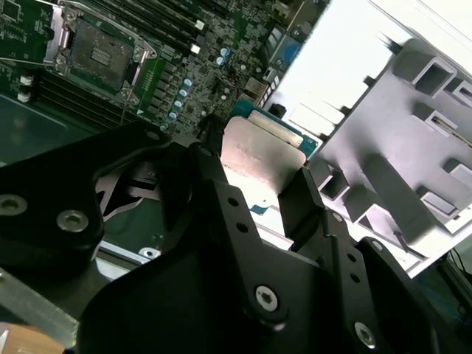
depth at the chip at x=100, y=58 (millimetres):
302
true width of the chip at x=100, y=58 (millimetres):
58
